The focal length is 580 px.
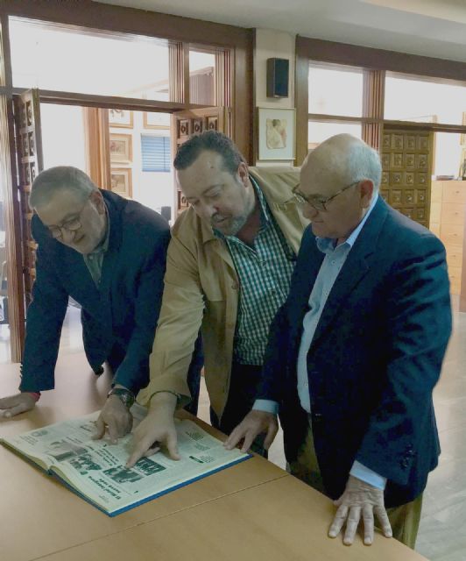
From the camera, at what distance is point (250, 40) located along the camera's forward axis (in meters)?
5.14

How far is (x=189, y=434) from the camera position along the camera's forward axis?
1.50 metres

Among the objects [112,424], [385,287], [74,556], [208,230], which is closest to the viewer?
[74,556]

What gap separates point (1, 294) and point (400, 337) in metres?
5.23

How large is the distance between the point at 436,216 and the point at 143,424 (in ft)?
23.5

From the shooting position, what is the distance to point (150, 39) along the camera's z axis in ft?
15.7

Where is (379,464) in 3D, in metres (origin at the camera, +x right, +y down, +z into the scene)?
(0.28, 0.35, 1.10)

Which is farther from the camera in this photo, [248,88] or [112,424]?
[248,88]

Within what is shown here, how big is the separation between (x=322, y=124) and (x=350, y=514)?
5652 mm

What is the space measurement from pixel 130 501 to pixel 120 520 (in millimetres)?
54

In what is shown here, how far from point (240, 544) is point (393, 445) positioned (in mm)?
345

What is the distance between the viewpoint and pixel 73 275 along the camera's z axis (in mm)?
1827

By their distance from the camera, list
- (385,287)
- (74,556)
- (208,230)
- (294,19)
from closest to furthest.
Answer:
(74,556), (385,287), (208,230), (294,19)

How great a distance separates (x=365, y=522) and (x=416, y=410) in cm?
23

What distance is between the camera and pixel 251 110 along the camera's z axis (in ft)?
17.3

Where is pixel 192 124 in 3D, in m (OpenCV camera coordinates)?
(-0.35, -1.36, 5.00)

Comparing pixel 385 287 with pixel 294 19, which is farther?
pixel 294 19

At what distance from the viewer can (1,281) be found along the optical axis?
216 inches

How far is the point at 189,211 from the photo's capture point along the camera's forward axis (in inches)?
71.4

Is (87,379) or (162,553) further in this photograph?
(87,379)

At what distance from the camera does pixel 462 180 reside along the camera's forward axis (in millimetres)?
7438

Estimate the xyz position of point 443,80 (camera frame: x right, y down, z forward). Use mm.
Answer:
(2428, -2307, 6645)

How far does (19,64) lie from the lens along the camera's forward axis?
14.4ft
